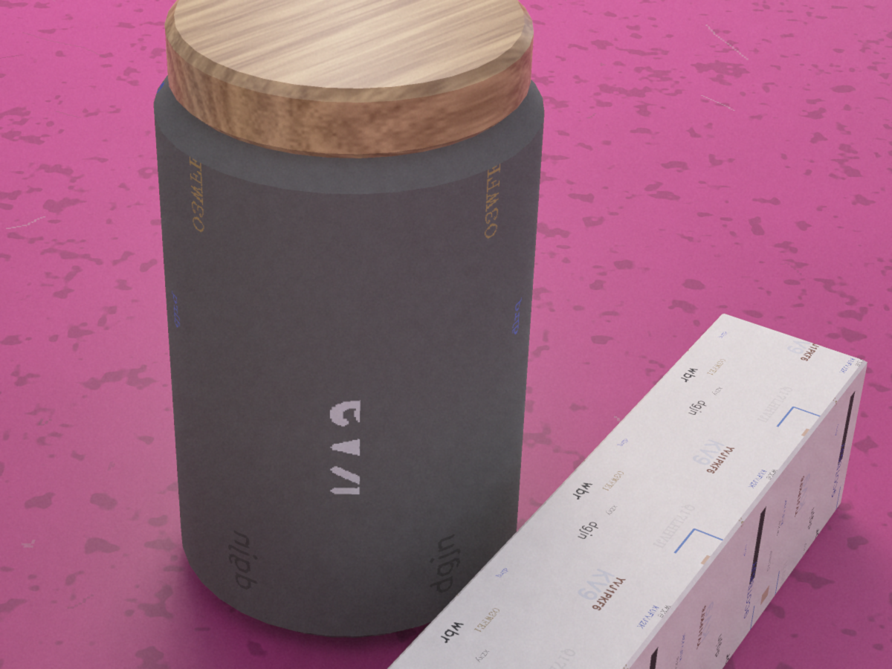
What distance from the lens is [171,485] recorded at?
0.465 metres

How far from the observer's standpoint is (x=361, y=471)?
385 millimetres

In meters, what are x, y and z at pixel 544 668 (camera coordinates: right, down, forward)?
(0.019, 0.065, 0.347)

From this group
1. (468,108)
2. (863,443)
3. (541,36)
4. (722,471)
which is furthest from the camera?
(541,36)

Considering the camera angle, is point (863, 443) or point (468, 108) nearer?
point (468, 108)

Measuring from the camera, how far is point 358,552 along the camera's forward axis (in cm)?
39.7

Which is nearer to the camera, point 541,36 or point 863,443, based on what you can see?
point 863,443

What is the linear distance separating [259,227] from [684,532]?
11.2 centimetres

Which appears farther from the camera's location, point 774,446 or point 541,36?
point 541,36

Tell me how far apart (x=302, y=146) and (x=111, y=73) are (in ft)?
1.133

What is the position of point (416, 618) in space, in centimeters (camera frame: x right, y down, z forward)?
(-0.7, 6.5, 41.3)

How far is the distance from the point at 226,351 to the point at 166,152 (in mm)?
43

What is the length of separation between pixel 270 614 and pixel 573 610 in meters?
0.083

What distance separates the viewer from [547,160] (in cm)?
62.4

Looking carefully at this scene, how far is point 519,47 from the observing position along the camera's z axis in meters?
0.362

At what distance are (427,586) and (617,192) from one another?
0.232m

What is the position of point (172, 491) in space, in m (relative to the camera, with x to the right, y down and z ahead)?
(-0.071, 0.041, 0.463)

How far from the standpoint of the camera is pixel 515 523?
43.6 centimetres

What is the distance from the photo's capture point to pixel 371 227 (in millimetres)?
353

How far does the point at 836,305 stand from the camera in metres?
0.549

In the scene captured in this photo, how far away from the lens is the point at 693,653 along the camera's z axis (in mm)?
387

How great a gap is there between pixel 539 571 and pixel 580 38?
1.252 ft

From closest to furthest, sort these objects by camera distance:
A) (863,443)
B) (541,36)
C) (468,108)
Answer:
(468,108), (863,443), (541,36)
